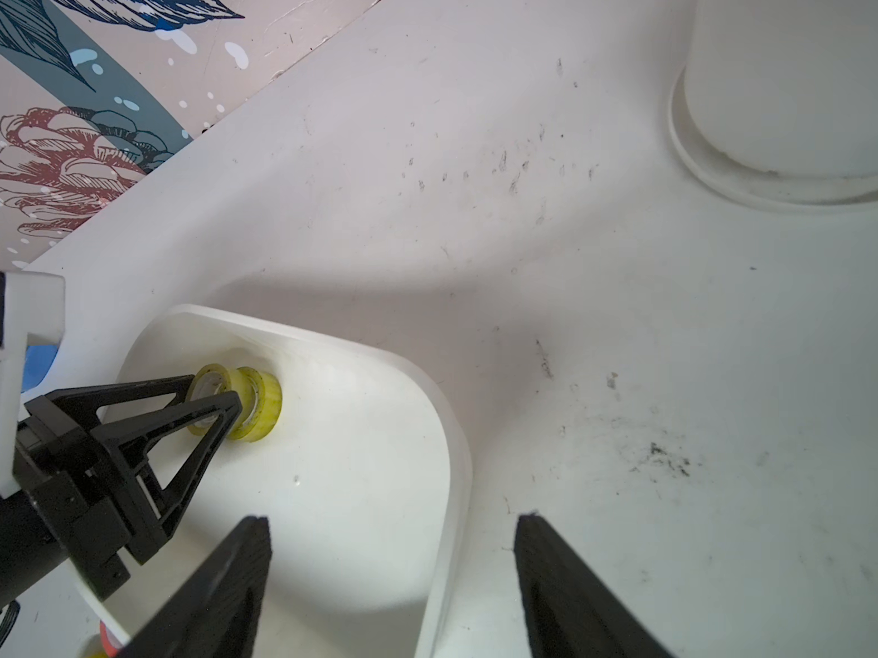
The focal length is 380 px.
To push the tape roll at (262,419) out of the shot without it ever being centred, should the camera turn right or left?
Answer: right
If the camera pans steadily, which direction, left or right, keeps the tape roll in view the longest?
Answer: left
